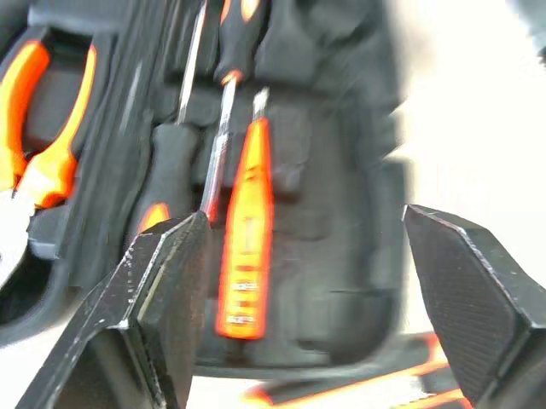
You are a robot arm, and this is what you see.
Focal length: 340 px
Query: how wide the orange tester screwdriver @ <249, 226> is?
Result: 0.022 meters
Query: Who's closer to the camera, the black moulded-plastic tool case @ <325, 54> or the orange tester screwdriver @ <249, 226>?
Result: the orange tester screwdriver
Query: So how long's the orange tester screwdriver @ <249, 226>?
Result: 0.124 meters
